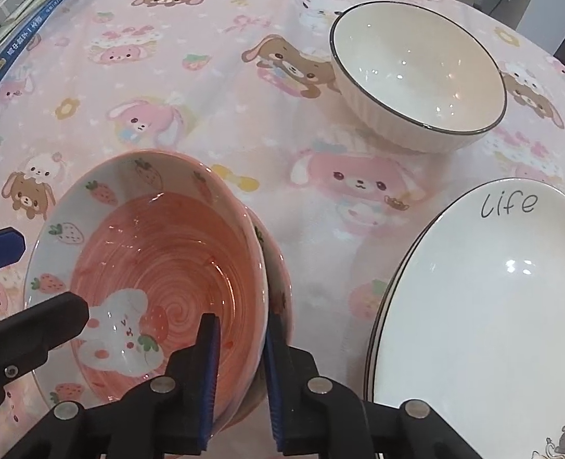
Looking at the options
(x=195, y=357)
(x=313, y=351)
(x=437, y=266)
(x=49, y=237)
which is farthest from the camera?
(x=313, y=351)

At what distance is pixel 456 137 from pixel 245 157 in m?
0.13

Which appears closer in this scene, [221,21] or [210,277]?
[210,277]

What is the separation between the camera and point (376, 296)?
0.18m

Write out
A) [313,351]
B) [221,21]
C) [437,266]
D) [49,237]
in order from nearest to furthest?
1. [49,237]
2. [437,266]
3. [313,351]
4. [221,21]

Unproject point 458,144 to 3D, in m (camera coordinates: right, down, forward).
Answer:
(0.099, -0.047, 0.154)

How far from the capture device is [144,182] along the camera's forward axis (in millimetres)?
122

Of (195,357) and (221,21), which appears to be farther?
(221,21)

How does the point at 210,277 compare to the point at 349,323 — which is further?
the point at 349,323

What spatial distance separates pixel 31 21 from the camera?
0.850 feet

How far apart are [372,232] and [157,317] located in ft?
0.43

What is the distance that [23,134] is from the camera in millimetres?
231

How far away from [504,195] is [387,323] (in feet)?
0.33

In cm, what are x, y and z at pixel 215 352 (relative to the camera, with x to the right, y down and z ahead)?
(-2.0, 3.8, 9.3)

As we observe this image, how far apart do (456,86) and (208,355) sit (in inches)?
8.67

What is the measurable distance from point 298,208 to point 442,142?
9.5 cm

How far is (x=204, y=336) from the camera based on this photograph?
0.10 m

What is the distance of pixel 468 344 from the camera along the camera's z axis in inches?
6.40

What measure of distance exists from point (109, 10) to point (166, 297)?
36.5 centimetres

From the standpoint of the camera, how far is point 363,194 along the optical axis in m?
0.20

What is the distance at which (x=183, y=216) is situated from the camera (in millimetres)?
129

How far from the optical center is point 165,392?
0.231ft

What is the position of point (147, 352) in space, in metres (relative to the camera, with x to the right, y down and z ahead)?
(-0.066, 0.062, 0.140)
